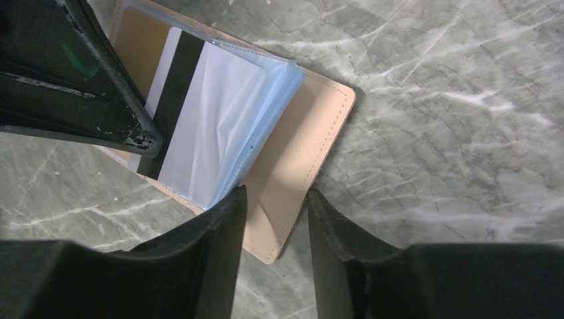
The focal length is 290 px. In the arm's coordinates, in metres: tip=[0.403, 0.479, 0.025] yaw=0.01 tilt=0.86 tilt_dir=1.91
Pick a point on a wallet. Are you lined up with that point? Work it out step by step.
Wallet: at (281, 174)
Spot straight below the gripper: (280, 192)
Offset right in the picture ≈ 0.001 m
Offset up in the picture ≈ 0.009 m
Picture right, in the arm's axes = (cos(yaw), sin(yaw)) = (cos(0.01), sin(0.01)) = (1.000, 0.010)
Picture up, in the arm's axes = (-sin(yaw), cos(yaw)) = (-0.010, 1.000)
Move = offset right × picture right + offset up × picture up = 0.001 × (1.000, 0.010) + 0.009 × (-0.010, 1.000) = (0.001, 0.009) m
Target = tip + move = (0.403, 0.479) + (0.001, 0.009) = (0.404, 0.488) m
Length of the move = √(0.001² + 0.009²) = 0.009 m
Lined up (within 0.02 m)? 0.009 < 0.02, so yes
